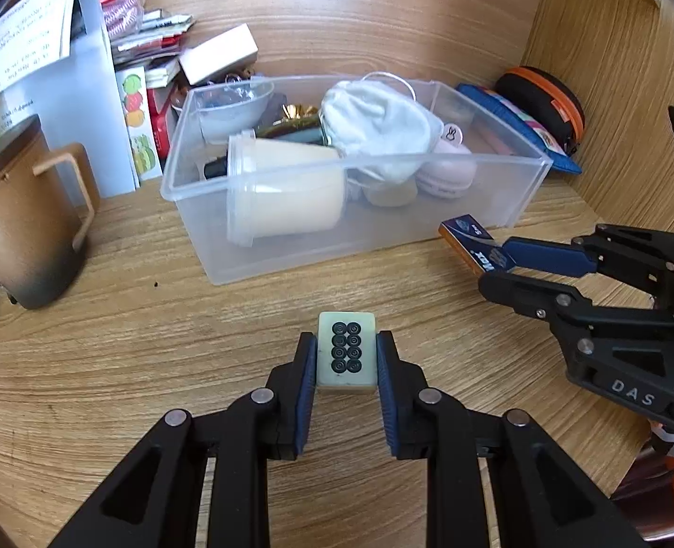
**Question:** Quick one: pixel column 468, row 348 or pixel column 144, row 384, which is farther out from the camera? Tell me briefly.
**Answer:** That would be pixel column 468, row 348.

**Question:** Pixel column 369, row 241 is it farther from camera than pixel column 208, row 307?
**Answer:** yes

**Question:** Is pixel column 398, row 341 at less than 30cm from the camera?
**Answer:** yes

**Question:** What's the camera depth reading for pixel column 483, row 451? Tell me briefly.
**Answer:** Approximately 6.1cm.

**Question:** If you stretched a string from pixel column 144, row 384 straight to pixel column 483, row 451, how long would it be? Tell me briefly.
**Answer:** That's roughly 15.4cm.

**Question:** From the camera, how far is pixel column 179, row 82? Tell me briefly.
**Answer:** Roughly 20.9cm.

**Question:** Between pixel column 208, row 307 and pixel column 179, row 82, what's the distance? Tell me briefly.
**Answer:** Somewhere around 22.8cm.

